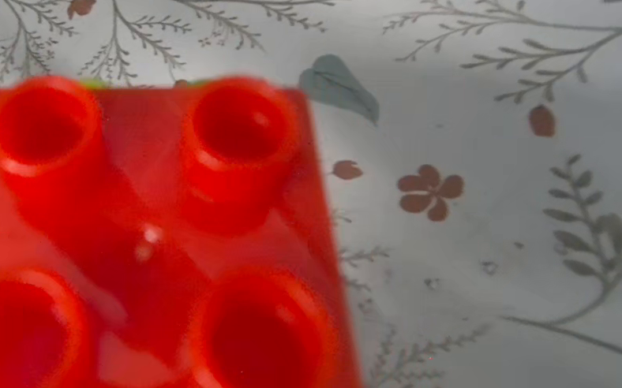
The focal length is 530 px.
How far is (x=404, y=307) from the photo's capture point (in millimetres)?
159

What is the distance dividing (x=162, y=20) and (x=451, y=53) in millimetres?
113

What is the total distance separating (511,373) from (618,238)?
0.043m

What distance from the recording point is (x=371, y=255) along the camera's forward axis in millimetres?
166

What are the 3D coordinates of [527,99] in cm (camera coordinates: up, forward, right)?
(2.7, 18.3, 6.0)

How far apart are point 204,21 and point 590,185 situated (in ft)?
0.457

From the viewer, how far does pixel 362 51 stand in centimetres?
19.9

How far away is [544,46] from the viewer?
7.51 inches

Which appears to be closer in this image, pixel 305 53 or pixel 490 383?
pixel 490 383

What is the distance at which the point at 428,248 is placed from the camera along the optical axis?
0.165 m

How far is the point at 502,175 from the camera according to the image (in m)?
0.173

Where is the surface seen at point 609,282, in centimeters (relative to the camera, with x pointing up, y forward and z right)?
(-1.9, 15.8, 6.8)

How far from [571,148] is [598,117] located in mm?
12

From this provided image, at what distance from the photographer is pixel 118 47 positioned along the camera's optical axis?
0.216 meters

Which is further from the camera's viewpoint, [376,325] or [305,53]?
[305,53]

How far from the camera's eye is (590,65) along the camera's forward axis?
0.611ft

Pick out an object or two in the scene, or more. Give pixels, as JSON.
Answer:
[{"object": "red curved brick", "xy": [139, 341]}]
